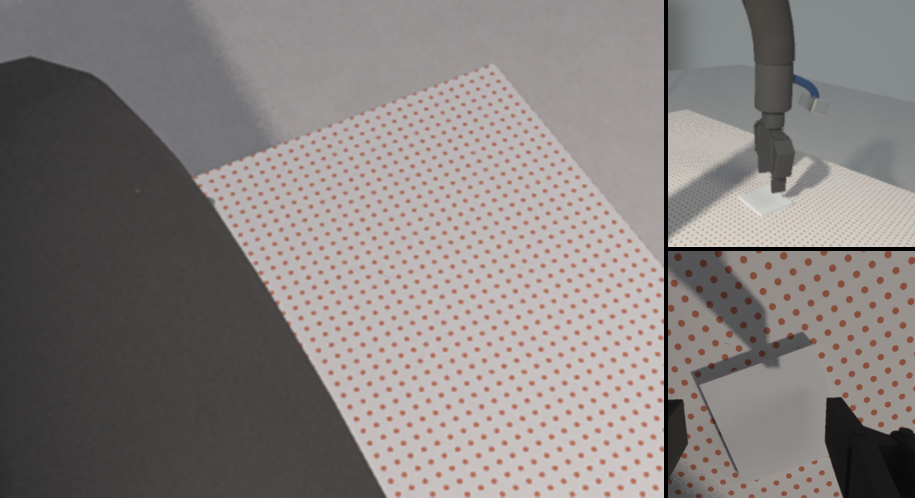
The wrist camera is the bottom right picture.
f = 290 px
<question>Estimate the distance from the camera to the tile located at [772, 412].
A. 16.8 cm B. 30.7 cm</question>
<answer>A</answer>
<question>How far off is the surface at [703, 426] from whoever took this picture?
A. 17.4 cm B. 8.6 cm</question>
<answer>A</answer>
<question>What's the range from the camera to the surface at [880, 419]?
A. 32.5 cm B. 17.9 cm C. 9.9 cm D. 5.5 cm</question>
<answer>B</answer>
